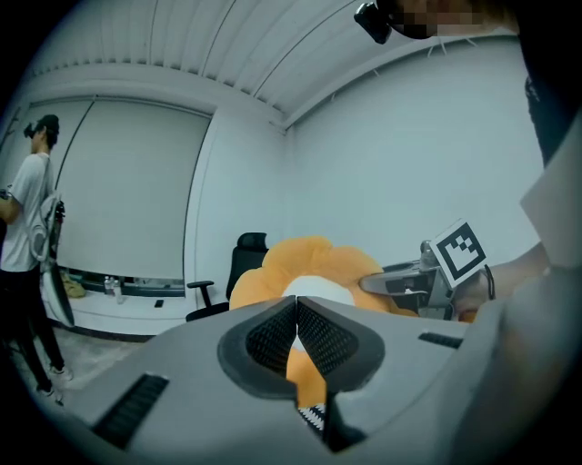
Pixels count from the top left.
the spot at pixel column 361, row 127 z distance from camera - 93.9 centimeters
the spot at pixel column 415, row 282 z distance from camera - 13.8 centimeters
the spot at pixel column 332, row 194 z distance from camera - 114.5 centimeters
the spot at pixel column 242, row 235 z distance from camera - 126.2 centimeters
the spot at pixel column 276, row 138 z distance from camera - 165.2 centimeters
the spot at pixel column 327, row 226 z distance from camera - 115.6 centimeters
